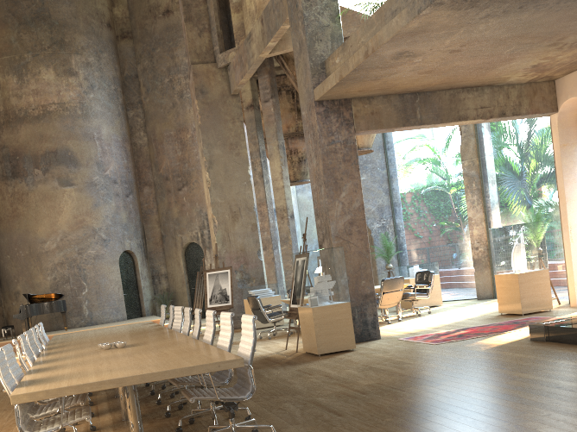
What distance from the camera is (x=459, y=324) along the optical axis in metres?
12.8

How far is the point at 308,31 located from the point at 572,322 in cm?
600

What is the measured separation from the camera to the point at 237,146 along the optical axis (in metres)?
19.0

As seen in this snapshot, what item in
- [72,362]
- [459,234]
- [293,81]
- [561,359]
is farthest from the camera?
[459,234]

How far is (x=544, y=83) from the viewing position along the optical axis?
1332cm

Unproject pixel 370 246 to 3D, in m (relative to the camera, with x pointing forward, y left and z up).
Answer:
(19.31, -2.08, -0.77)

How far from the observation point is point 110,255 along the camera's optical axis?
24.5 metres

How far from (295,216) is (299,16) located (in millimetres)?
15027

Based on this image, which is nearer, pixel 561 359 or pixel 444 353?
pixel 561 359

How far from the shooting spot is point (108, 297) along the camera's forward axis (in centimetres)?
2422

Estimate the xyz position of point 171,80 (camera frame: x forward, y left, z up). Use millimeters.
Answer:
(25902, 3882, 4424)

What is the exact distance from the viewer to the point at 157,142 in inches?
1037

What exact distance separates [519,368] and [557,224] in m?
30.6

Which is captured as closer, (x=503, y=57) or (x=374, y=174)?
(x=503, y=57)

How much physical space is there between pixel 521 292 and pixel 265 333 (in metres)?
5.67

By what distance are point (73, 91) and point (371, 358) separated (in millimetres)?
17570

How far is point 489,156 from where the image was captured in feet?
108

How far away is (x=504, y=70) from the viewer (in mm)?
12013

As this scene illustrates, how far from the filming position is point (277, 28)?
14.7 metres

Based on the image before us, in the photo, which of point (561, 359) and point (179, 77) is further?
point (179, 77)

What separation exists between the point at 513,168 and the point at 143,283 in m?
18.6

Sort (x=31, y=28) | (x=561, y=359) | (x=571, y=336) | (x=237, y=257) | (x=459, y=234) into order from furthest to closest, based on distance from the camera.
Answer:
(x=459, y=234) → (x=31, y=28) → (x=237, y=257) → (x=571, y=336) → (x=561, y=359)

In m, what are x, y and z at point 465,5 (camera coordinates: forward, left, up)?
(8.55, -1.87, 2.20)
